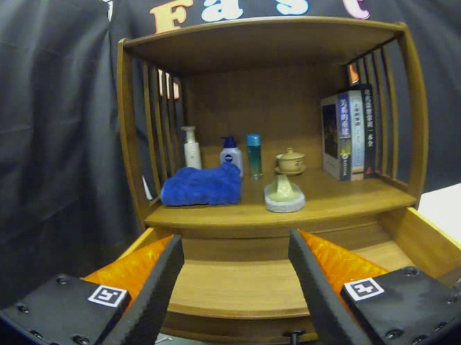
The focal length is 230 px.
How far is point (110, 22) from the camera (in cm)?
117.9
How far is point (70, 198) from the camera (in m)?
0.792
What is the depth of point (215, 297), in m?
0.287
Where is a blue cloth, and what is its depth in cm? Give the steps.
Location: (202, 186)
Opposite edges: (162, 185), (241, 183)
Size in pixels = √((241 − 162)² + (185 − 183)²) = 79 px
Real size ≈ 15.9 cm
Distance from the camera = focal length × real size / size in pixels = 230 × 15.9 / 79 = 46.3 cm
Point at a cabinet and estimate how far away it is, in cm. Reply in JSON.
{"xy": [410, 98], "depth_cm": 32.4}
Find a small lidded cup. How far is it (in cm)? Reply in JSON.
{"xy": [291, 161], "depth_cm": 61.4}
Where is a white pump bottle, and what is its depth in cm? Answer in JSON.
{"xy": [191, 148], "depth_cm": 63.4}
